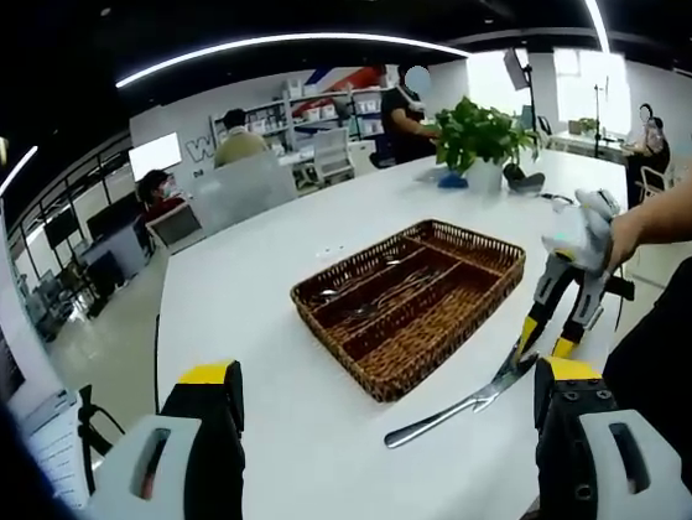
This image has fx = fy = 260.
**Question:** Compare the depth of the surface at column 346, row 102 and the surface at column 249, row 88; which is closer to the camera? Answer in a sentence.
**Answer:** The surface at column 346, row 102 is closer.

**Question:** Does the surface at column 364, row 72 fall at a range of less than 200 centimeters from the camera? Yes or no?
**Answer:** no

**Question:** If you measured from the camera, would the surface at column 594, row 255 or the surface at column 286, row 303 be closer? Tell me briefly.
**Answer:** the surface at column 594, row 255

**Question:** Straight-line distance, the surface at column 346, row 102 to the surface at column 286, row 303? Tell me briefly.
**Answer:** ~384.9 centimeters

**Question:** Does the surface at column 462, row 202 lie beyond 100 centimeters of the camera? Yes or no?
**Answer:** no

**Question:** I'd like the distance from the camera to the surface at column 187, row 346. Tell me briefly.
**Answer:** 42.7 centimeters or so.

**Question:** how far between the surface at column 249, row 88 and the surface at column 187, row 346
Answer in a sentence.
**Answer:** It's about 547.4 centimeters.

